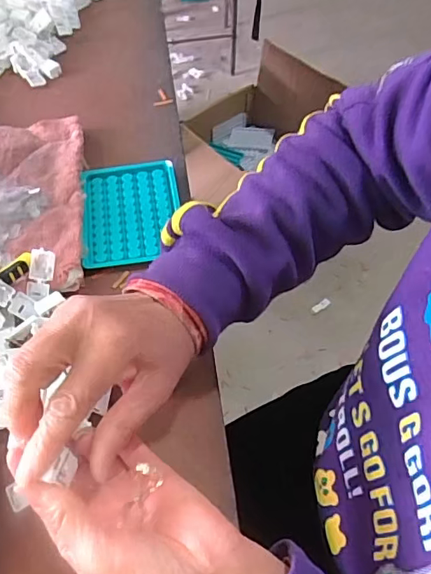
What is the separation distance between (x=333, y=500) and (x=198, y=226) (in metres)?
0.209

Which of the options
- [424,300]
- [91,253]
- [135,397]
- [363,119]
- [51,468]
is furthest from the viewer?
[91,253]

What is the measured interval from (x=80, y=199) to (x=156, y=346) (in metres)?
0.267

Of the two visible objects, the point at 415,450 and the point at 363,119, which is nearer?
the point at 415,450

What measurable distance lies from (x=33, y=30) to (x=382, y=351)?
62.3 cm

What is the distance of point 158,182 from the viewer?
1.676 feet

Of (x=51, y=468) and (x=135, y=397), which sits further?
(x=135, y=397)

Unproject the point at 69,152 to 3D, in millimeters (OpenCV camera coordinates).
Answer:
(-159, -140, 525)

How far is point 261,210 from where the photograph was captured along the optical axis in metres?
0.331

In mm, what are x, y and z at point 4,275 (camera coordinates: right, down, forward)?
(-181, -8, 402)

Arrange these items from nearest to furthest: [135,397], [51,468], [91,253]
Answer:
[51,468]
[135,397]
[91,253]

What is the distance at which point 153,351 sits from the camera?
25.6cm

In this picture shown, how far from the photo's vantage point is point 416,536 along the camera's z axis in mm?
260

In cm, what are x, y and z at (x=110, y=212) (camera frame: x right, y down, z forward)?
(-10.8, -7.1, 48.7)

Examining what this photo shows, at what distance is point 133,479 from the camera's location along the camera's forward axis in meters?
0.272

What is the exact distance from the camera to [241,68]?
2013 millimetres

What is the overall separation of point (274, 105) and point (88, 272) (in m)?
1.341

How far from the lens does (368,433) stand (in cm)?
30.9

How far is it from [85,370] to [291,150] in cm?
22.0

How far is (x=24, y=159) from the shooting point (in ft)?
1.712

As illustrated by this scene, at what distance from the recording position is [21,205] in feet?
1.558

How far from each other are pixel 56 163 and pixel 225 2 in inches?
79.58
